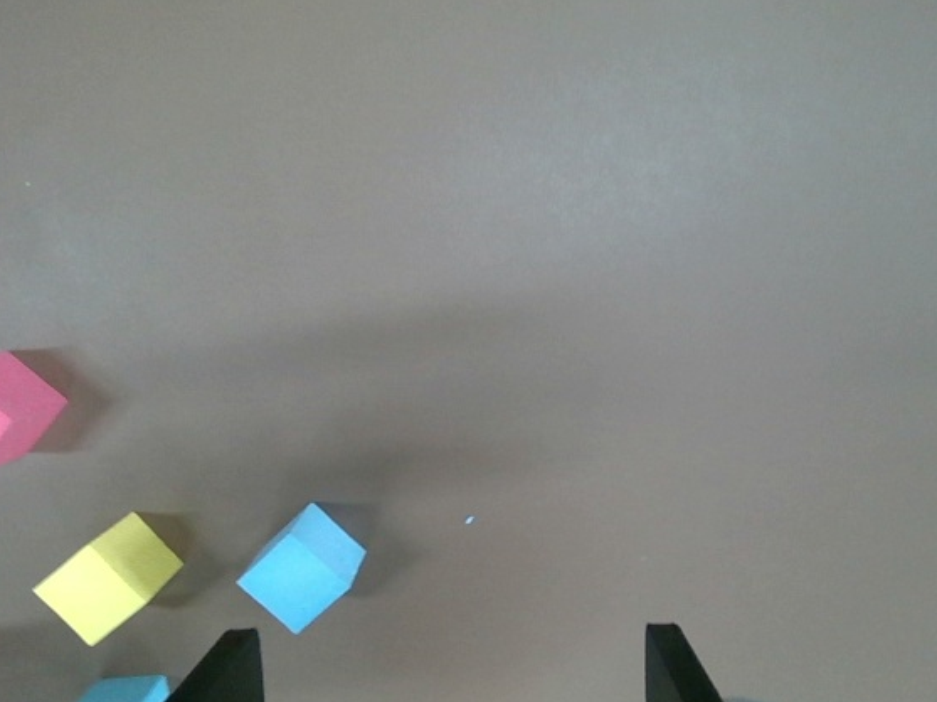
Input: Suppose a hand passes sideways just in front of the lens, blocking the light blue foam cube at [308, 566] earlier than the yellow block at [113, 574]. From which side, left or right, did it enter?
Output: Right
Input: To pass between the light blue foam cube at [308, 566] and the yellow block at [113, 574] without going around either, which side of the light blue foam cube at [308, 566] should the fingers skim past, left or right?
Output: Left
